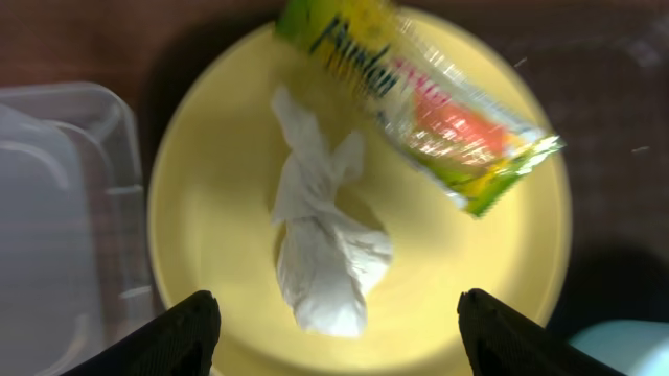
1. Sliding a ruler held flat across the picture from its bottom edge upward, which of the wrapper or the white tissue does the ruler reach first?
The white tissue
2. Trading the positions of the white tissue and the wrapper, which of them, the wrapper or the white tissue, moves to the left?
The wrapper
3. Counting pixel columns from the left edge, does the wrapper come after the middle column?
Yes
